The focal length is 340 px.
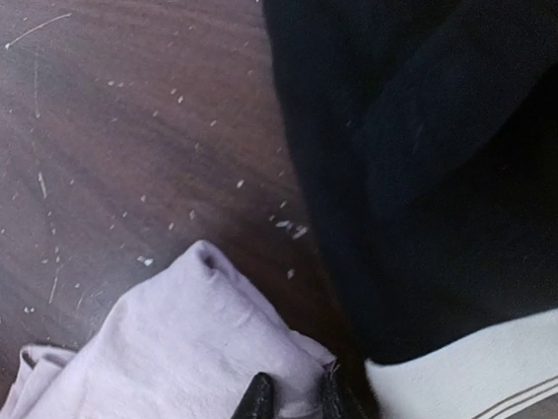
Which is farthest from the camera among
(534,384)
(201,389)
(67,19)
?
(67,19)

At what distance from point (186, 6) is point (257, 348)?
126 millimetres

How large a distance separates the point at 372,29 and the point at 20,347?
191 millimetres

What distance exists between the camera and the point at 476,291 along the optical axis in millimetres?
70

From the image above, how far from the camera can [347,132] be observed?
0.088 metres

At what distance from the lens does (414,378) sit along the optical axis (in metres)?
0.073

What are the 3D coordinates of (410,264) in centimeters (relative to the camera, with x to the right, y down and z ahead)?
(3.2, 1.3, 7.6)

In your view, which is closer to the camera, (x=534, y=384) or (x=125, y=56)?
(x=534, y=384)

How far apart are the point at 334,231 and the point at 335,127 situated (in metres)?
0.028

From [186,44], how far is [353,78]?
0.063m

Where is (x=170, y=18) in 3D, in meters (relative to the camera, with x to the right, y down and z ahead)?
(-0.043, -0.075, 0.112)

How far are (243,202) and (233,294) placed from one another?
0.028 meters

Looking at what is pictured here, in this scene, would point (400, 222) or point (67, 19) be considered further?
point (67, 19)

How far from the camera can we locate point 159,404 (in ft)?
0.343

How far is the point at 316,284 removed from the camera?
98 mm

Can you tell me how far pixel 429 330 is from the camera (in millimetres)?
74

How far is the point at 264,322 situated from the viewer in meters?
0.098

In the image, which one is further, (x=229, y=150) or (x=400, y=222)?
(x=229, y=150)

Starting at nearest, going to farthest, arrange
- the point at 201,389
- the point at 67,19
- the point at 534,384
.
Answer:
the point at 534,384
the point at 201,389
the point at 67,19

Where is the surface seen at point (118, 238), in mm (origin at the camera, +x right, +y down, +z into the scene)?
(-57, 10, 109)

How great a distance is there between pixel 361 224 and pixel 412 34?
0.172 feet

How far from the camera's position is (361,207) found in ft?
0.271

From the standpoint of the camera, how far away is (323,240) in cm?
8.9
